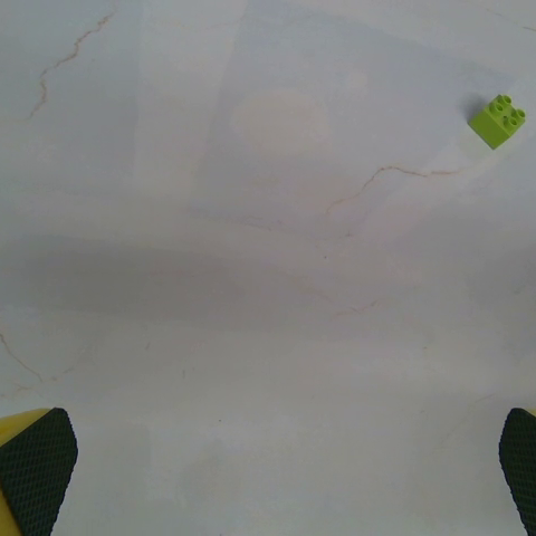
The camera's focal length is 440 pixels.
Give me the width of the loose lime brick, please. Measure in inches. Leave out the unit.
1.5
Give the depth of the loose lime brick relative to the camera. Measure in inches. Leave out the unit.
13.7
